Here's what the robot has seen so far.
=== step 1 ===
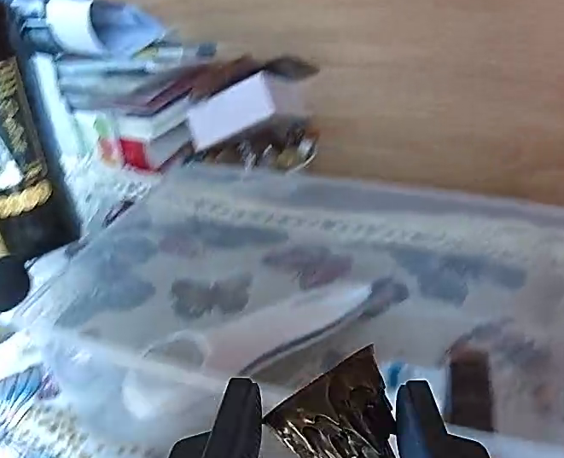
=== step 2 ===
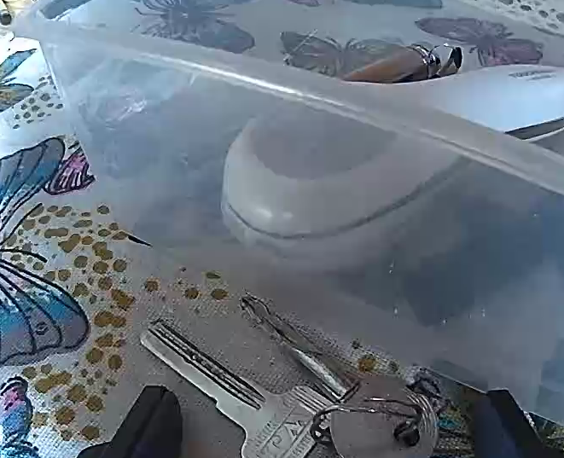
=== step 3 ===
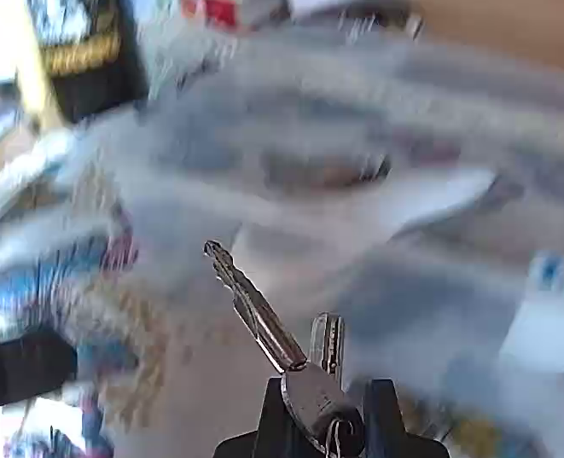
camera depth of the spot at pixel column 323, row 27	33.7 cm
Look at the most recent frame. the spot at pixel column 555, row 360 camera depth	17.7 cm
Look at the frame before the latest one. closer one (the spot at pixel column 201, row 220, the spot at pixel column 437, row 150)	the spot at pixel column 437, row 150
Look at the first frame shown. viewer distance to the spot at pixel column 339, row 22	39.3 cm
